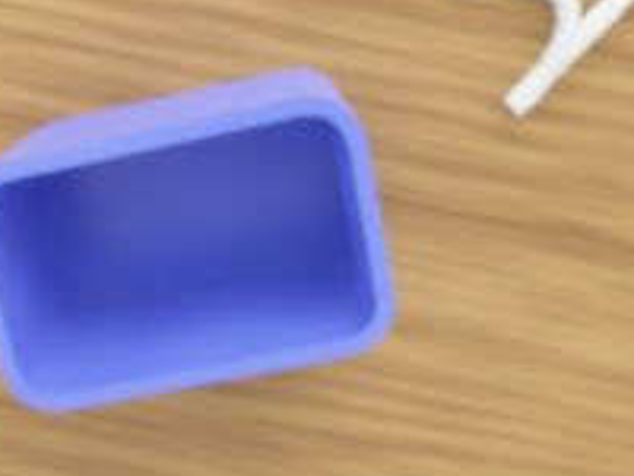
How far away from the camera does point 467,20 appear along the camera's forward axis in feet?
0.99

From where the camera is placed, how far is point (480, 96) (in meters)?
0.30

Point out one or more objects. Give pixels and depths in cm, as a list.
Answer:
- bin (179, 242): 30.7 cm

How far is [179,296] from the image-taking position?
12.08 inches

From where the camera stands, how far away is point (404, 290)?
317 mm

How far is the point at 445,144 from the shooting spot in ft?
1.01

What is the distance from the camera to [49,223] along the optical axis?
303mm
